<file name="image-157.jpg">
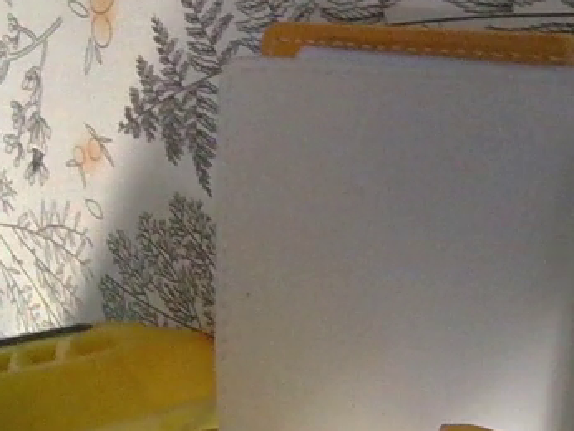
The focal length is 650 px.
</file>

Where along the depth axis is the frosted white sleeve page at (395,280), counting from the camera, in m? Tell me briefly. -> About 0.112 meters.
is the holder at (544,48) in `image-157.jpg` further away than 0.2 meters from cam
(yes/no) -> no
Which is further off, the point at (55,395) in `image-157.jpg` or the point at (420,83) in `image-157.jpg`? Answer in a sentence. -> The point at (55,395) in `image-157.jpg` is further.
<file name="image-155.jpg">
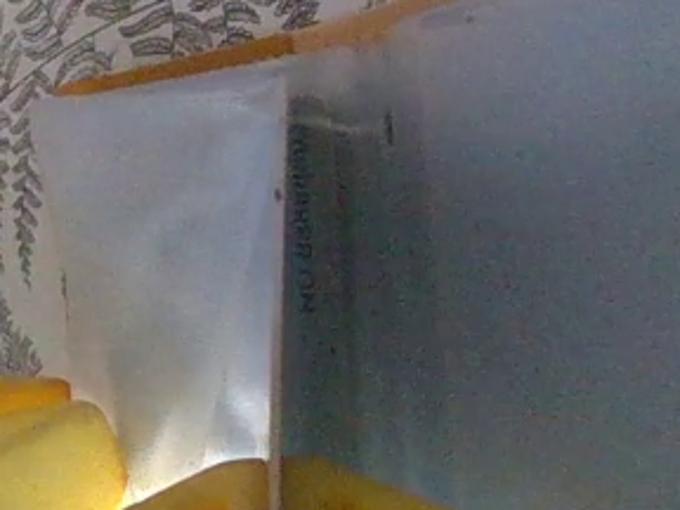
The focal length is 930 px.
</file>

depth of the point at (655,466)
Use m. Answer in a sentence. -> The camera is 0.094 meters from the point at (655,466).
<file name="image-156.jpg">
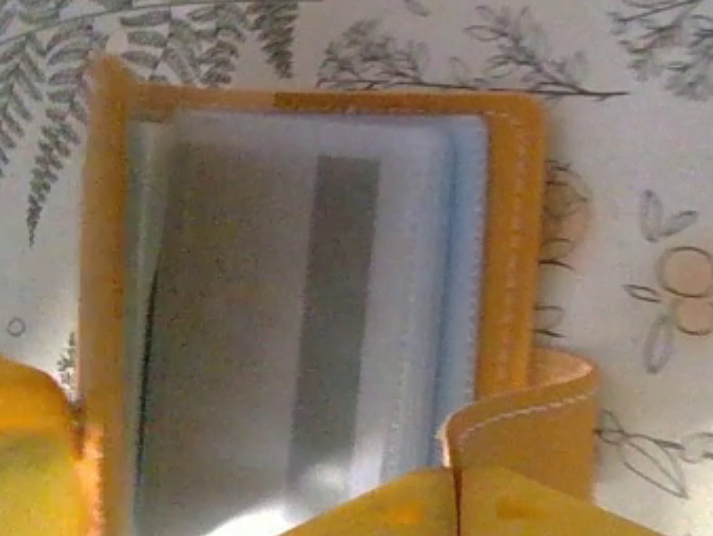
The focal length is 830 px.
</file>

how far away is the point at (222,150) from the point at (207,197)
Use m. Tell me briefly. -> approx 0.009 meters
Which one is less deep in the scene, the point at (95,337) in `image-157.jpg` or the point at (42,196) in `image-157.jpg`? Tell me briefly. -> The point at (95,337) in `image-157.jpg`, it seems.
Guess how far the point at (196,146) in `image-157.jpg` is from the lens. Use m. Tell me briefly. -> Somewhere near 0.160 meters.
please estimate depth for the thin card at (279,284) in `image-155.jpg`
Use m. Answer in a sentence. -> That's 0.125 meters.
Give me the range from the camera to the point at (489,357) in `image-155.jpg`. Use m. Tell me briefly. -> 0.106 meters.
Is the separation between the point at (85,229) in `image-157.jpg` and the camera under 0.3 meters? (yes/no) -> yes
